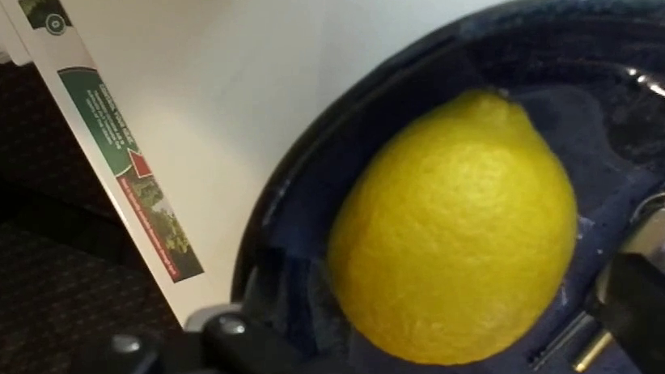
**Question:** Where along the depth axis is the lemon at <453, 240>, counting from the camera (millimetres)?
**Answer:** 132 millimetres

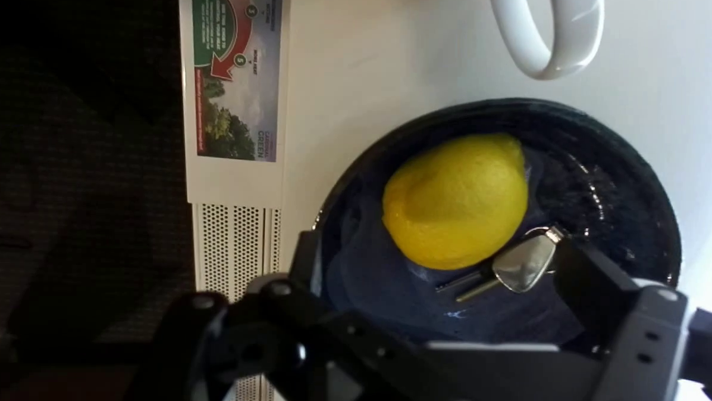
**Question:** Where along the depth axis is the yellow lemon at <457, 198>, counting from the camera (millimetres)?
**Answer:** 186 millimetres

